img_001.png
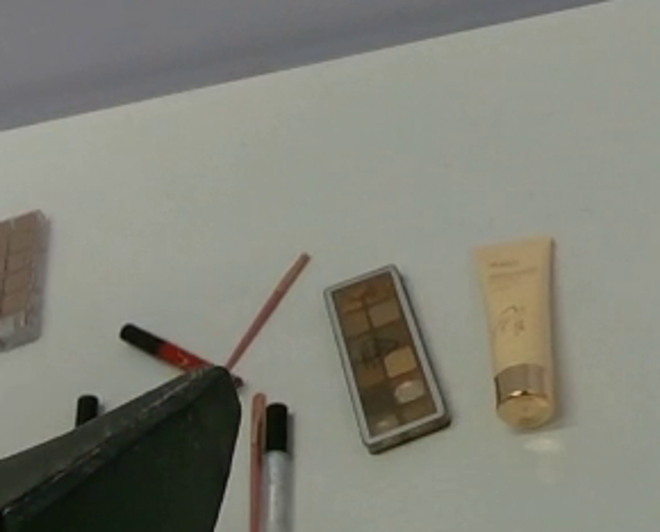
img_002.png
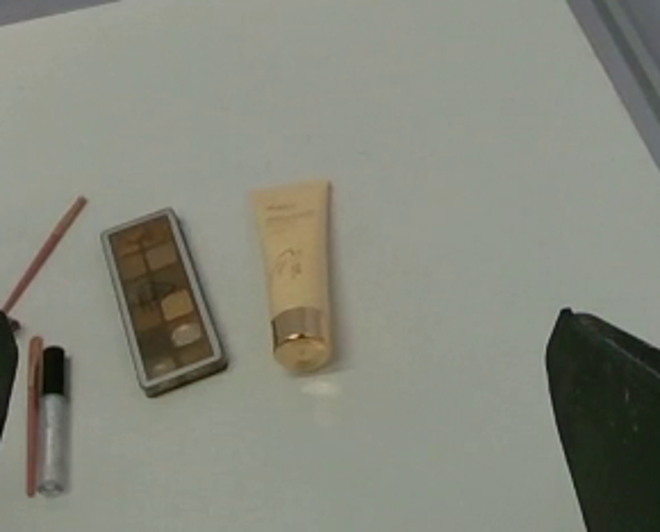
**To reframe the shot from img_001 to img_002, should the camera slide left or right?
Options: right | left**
right

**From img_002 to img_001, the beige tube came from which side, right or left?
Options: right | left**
left

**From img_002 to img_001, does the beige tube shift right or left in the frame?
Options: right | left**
right

